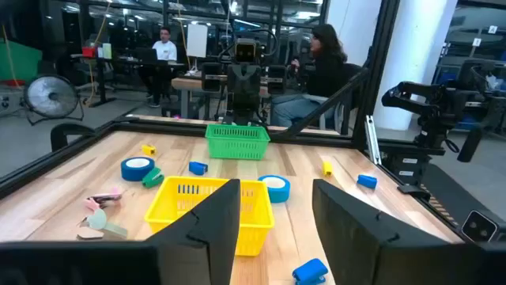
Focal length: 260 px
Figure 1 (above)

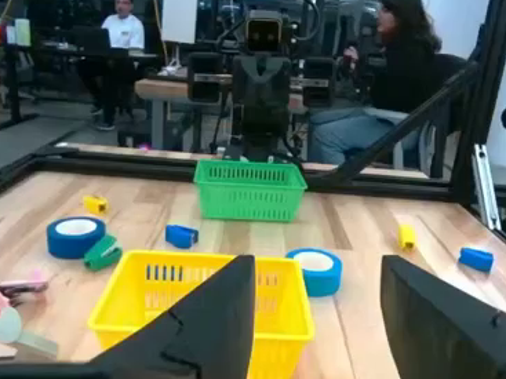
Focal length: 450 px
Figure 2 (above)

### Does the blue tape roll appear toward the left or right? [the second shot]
left

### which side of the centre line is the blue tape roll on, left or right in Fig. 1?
left

